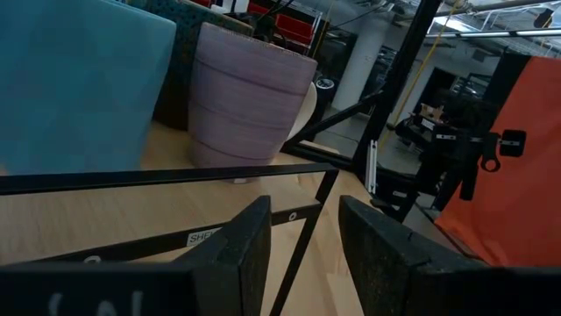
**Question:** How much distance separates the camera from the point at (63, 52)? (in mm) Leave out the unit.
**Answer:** 118

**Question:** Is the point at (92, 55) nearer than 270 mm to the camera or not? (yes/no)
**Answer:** Yes.

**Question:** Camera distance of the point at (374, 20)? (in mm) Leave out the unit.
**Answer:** 4733

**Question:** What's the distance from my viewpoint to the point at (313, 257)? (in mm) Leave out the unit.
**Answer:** 404

